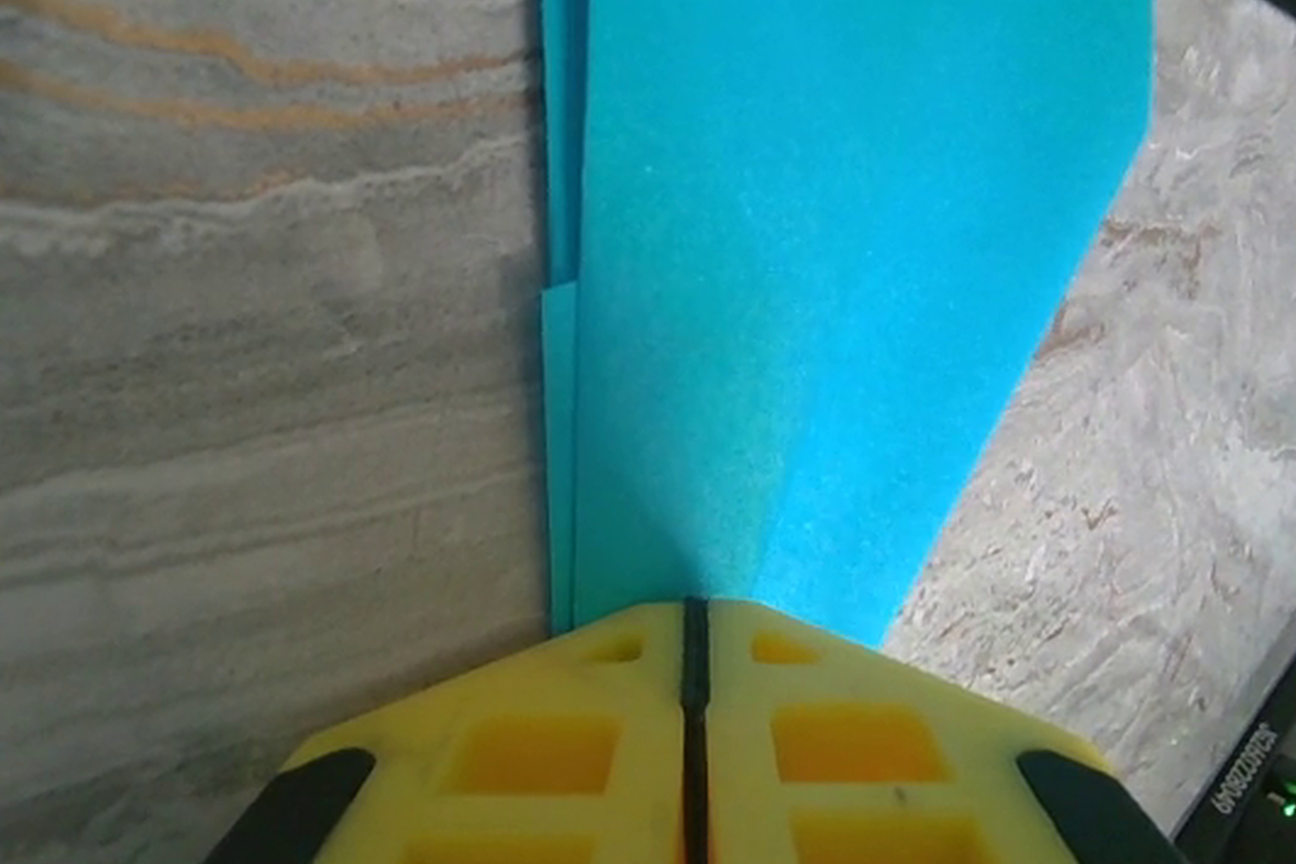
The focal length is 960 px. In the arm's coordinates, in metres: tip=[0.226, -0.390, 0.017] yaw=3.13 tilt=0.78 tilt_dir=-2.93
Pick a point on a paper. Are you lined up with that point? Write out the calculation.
Paper: pixel (840, 196)
Where the gripper would land if lowered vertically: (670, 638)
Error right in the image ≈ 0.020 m
Error up in the image ≈ 0.043 m
Image right, in the arm's axes = (cos(yaw), sin(yaw)) = (cos(3.13), sin(3.13)) = (-1.000, 0.012)
Image up, in the arm's axes = (-sin(yaw), cos(yaw)) = (-0.012, -1.000)
Move = error right × image right + error up × image up = 0.020 × (-1.000, 0.012) + 0.043 × (-0.012, -1.000) = (-0.021, -0.043) m
New position = tip + move = (0.226, -0.390) + (-0.021, -0.043) = (0.205, -0.433) m
Distance to move = √((-0.021)² + (-0.043)²) = 0.048 m
Lined up (within 0.02 m)? 0.048 ≥ 0.02, so no
